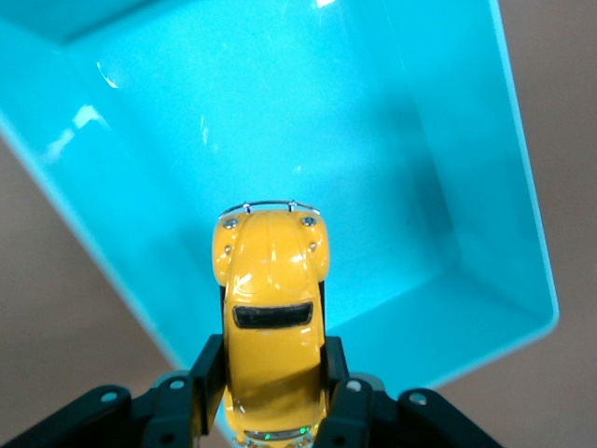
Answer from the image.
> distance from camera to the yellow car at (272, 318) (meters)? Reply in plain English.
The yellow car at (272, 318) has a depth from the camera of 0.139 metres.
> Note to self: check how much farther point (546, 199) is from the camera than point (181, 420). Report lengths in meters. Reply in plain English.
Seen from the camera, point (546, 199) lies further off than point (181, 420) by about 0.250 metres.
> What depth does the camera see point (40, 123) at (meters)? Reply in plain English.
In this image, the depth of point (40, 123) is roughly 0.198 metres.
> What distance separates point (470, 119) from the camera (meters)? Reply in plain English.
By my estimate, point (470, 119) is 0.229 metres from the camera.
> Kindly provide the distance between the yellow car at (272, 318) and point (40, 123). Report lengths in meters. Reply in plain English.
The distance separating the yellow car at (272, 318) and point (40, 123) is roughly 0.172 metres.
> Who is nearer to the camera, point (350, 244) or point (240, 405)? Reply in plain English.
For point (350, 244) versus point (240, 405), closer to the camera is point (240, 405).
